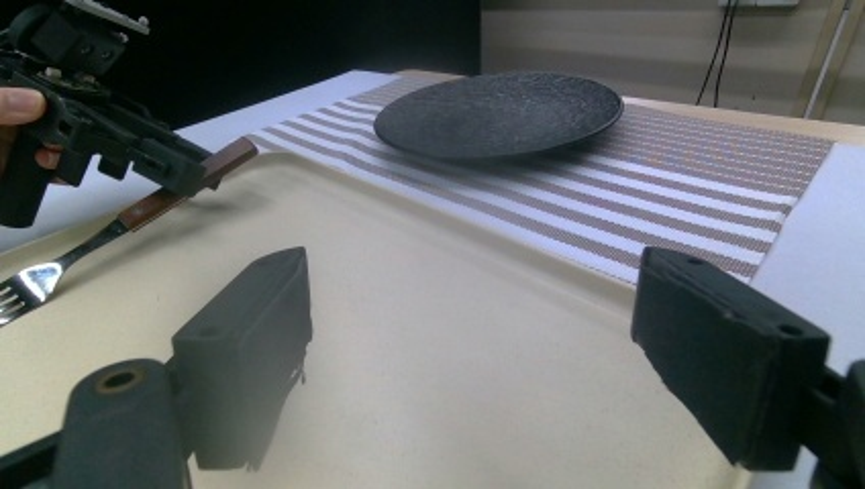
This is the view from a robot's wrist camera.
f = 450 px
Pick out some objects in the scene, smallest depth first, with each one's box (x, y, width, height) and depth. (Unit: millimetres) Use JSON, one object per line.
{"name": "beige tray", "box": [0, 155, 749, 334], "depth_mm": 189}
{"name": "fork with wooden handle", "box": [0, 139, 257, 189], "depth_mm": 251}
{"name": "striped placemat", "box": [251, 75, 581, 208], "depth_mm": 269}
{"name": "black round plate", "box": [373, 73, 251, 88], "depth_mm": 406}

